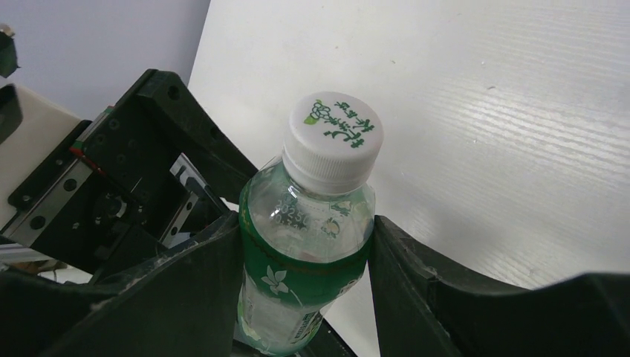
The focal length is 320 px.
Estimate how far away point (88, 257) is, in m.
0.166
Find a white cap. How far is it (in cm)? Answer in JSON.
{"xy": [333, 137], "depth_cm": 9.4}
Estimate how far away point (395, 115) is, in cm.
33.9
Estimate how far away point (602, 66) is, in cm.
22.4
